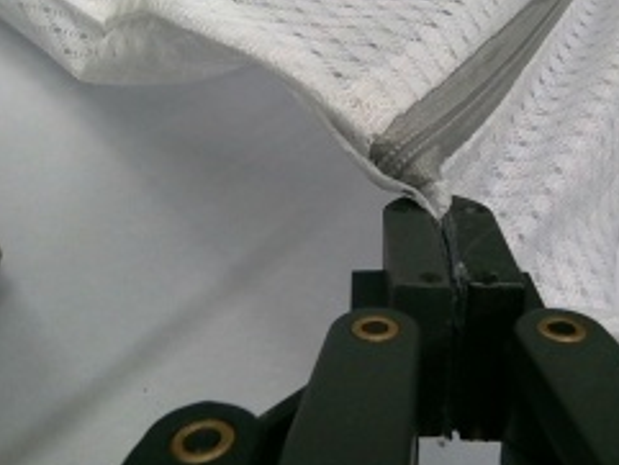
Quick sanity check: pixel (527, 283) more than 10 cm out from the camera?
No.

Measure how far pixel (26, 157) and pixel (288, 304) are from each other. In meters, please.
0.080 m.

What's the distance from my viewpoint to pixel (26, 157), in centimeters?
15.7 cm.

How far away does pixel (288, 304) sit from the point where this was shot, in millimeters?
144 mm.

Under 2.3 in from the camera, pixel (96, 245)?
No.

